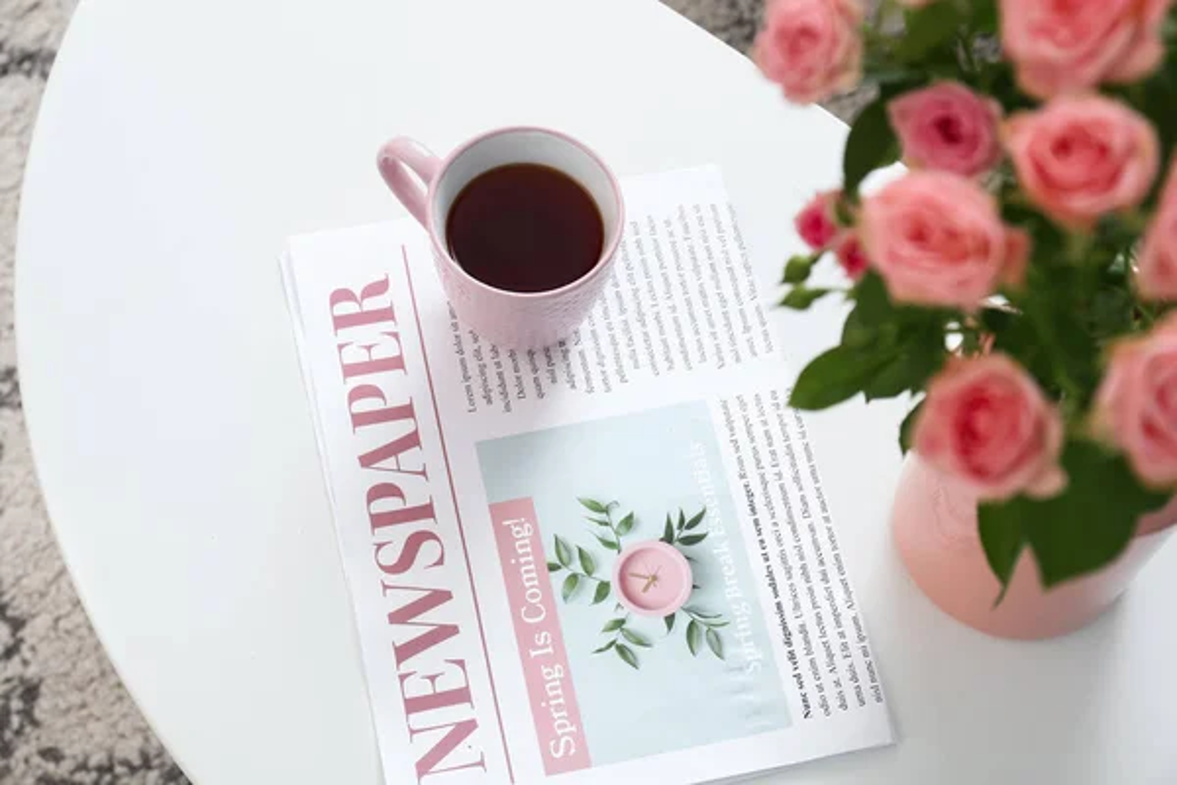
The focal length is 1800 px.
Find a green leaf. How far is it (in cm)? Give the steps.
Position in the image: (1081, 515)
Edges: (1030, 550), (1134, 477)
Apparent size = √((1134 − 1030)² + (550 − 477)²) = 127 px
True size ≈ 4.0 cm
Depth = focal length × true size / apparent size = 1800 × 4.0 / 127 = 56.7 cm
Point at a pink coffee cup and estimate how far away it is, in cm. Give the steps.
Position in the image: (440, 195)
Edges: (407, 138), (581, 320)
Apparent size = √((581 − 407)² + (320 − 138)²) = 252 px
True size ≈ 11.5 cm
Depth = focal length × true size / apparent size = 1800 × 11.5 / 252 = 82.1 cm
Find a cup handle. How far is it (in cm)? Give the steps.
Position in the image: (405, 171)
Edges: (399, 136), (426, 228)
Apparent size = √((426 − 399)² + (228 − 136)²) = 96 px
True size ≈ 4.4 cm
Depth = focal length × true size / apparent size = 1800 × 4.4 / 96 = 82.5 cm
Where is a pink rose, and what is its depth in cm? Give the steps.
Position in the image: (940, 240)
Edges: (862, 210), (1023, 271)
Apparent size = √((1023 − 862)² + (271 − 210)²) = 172 px
True size ≈ 5.0 cm
Depth = focal length × true size / apparent size = 1800 × 5.0 / 172 = 52.3 cm
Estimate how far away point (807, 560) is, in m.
0.850
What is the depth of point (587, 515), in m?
0.850
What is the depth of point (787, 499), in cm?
86.1
